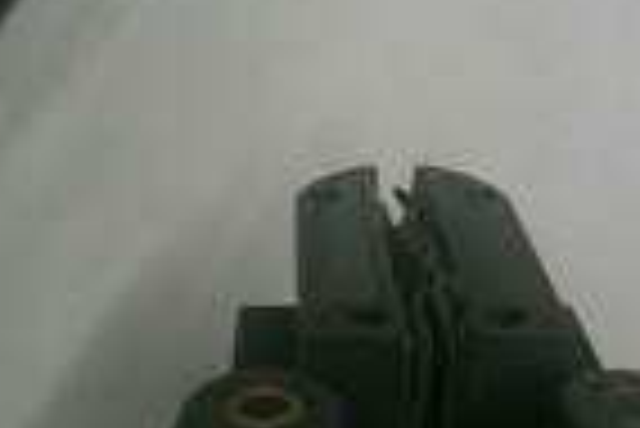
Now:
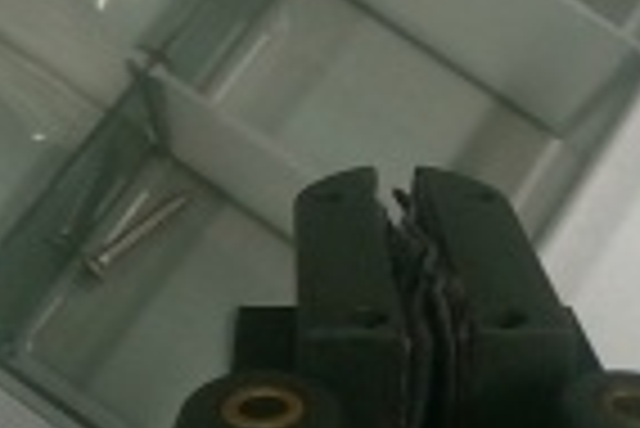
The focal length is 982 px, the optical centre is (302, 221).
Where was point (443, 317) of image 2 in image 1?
on the gripper
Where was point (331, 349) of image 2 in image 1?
on the gripper
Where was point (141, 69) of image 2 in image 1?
out of view
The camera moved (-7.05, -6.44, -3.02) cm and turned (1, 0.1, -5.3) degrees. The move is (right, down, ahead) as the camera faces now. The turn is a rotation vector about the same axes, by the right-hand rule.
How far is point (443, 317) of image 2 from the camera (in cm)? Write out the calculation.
Match in image 1: it moves with the camera, so can't triangulate
Depth by eye ≈ 8.2 cm
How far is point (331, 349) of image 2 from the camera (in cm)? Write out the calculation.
Match in image 1: it moves with the camera, so can't triangulate
Depth by eye ≈ 7.7 cm
